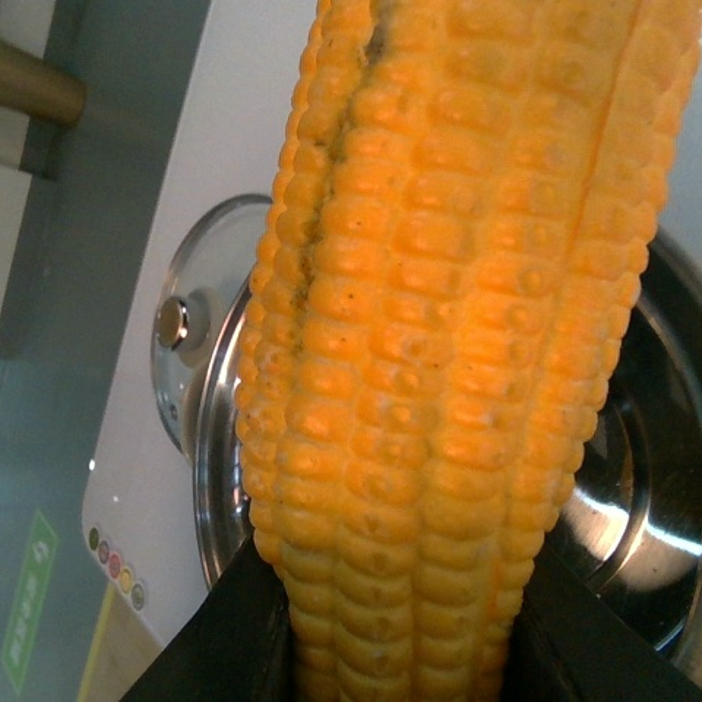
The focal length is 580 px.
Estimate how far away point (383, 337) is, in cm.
6.3
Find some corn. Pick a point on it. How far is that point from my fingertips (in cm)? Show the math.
Where the fingertips would meet: pixel (380, 488), depth ≈ 10.0 cm
Corn: pixel (470, 186), depth ≈ 6.1 cm
Forward = object depth - fingertip depth = 6.1 - 10.0 = -3.9 cm
Right of the fingertips ≈ 0.6 cm
Down from the fingertips ≈ -4.0 cm
Distance = √(forward² + right² + down²) = √((-3.9)² + 0.6² + (-4.0)²) = 5.6 cm
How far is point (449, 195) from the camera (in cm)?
6.1
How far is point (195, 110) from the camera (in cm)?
59.7
